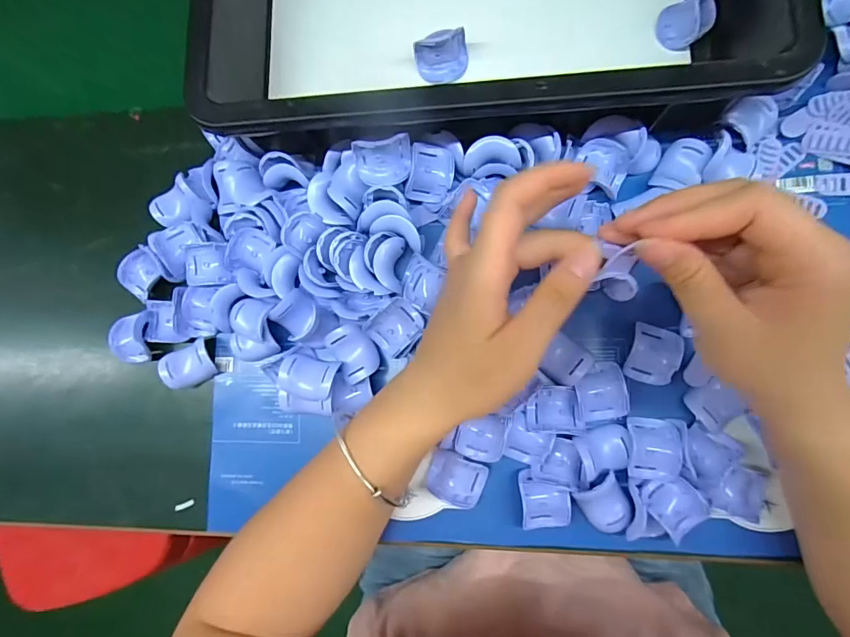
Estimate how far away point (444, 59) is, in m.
0.309
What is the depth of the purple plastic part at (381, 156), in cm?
28.7
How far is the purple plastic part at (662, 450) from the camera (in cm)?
27.4
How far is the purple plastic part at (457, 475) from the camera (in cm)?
29.2
